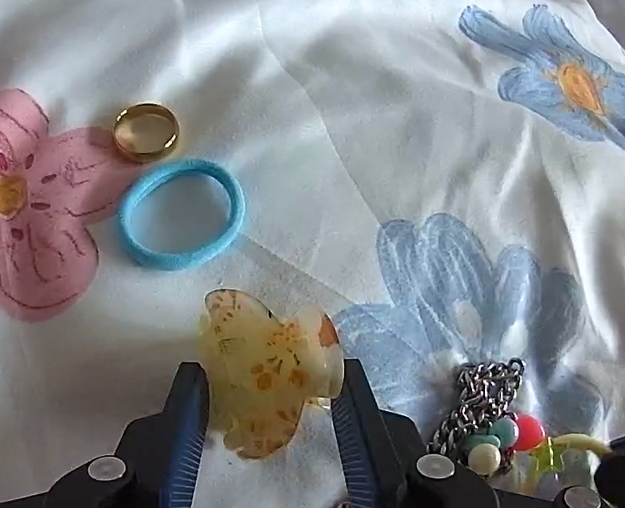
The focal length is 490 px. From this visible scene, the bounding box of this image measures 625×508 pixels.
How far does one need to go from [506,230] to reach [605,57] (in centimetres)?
21.4

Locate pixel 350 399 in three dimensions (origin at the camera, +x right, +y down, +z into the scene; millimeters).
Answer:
(8, 31, 103)

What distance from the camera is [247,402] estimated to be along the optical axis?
10.9 cm

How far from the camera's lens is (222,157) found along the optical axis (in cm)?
14.0

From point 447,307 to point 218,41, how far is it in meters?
0.12

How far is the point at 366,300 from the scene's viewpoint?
0.432 feet

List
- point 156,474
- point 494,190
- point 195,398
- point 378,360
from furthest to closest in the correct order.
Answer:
1. point 494,190
2. point 378,360
3. point 195,398
4. point 156,474

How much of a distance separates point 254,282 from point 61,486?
2.78 inches

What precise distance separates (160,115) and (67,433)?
3.74 inches

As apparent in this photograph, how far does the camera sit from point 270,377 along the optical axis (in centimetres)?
11.0

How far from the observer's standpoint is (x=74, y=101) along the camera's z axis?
0.14 meters

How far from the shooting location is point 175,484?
76mm

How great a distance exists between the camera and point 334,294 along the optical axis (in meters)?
0.13

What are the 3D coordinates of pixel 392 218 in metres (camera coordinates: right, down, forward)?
(0.024, -0.011, 0.146)

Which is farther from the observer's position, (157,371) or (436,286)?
(436,286)

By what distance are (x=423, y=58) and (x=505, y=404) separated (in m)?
0.14

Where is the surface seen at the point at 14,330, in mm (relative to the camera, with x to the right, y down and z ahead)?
(-75, 19, 107)

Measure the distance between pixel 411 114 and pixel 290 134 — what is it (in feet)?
0.16

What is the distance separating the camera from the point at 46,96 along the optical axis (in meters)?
0.14

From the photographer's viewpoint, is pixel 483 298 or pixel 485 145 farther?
pixel 485 145

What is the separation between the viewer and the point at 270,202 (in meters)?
0.14

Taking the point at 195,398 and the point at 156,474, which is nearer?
the point at 156,474

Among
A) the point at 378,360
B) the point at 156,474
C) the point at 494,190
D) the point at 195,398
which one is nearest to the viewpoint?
the point at 156,474
